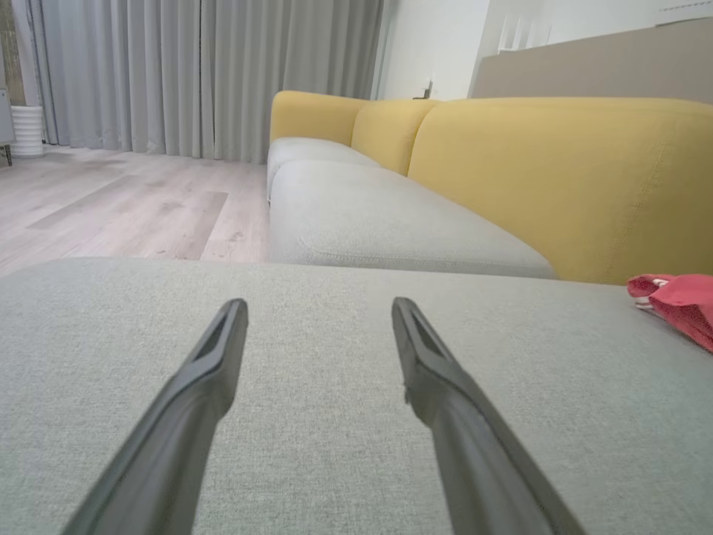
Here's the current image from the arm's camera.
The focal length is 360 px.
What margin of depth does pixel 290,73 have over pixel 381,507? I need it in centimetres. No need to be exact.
312 cm
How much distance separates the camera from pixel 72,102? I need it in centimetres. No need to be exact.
295 cm
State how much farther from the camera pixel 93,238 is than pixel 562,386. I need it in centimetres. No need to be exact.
102 cm
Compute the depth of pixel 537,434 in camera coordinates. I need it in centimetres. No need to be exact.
25 cm
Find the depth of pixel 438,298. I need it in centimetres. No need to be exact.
41 cm
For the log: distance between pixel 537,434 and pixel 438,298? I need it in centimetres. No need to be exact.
19 cm
